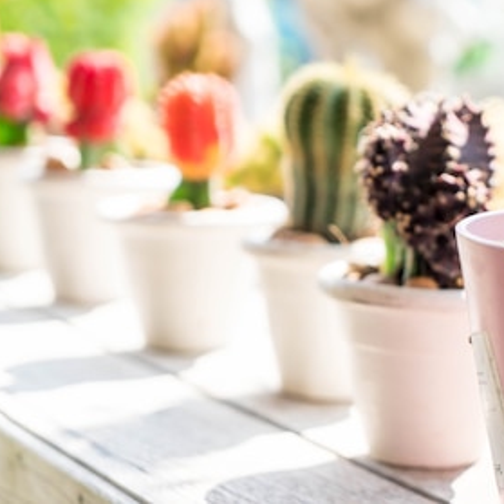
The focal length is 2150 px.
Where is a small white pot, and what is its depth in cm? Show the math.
Location: (410, 371)
Edges: (344, 262), (450, 466)
Size in the image = sqrt((450 - 344)^2 + (466 - 262)^2) = 230 px
True size ≈ 7.3 cm
Depth = focal length * true size / size in the image = 2150 * 7.3 / 230 = 68.2 cm
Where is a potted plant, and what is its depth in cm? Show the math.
Location: (418, 282)
Edges: (410, 463), (425, 94)
Size in the image = sqrt((425 - 410)^2 + (463 - 94)^2) = 369 px
True size ≈ 11.7 cm
Depth = focal length * true size / size in the image = 2150 * 11.7 / 369 = 68.2 cm
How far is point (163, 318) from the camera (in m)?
0.823
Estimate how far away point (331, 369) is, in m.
0.752
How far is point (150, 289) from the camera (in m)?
0.828
